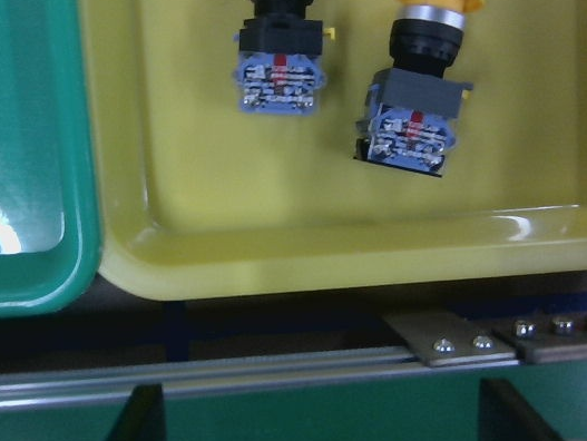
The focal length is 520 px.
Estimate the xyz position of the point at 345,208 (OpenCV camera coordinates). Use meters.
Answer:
(0.024, -0.005, 0.240)

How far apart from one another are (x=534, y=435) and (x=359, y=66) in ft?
0.55

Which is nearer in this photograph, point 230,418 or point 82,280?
point 230,418

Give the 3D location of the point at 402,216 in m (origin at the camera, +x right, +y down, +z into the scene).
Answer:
(0.051, -0.002, 0.244)

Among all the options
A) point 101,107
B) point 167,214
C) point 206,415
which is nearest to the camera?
point 206,415

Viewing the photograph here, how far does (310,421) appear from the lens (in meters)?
0.18

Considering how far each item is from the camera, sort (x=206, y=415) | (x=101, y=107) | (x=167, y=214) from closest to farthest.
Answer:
(x=206, y=415)
(x=101, y=107)
(x=167, y=214)

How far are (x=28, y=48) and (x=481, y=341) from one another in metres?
0.21

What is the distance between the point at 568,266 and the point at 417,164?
0.268 feet

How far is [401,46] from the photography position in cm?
21.1

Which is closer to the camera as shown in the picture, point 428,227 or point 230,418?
point 230,418

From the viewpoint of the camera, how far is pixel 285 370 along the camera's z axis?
18.2 cm

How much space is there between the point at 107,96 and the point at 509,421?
0.577ft

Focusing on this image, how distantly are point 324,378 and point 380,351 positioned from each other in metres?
0.03

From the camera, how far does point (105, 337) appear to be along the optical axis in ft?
0.77

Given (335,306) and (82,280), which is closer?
(82,280)

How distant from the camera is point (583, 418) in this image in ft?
0.62

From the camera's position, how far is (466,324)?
0.707ft

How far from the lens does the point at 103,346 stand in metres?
0.23

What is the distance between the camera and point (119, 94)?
0.687ft

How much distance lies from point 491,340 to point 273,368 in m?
0.08

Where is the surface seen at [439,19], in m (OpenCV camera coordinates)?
(0.058, -0.080, 0.205)

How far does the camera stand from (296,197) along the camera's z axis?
0.24 meters
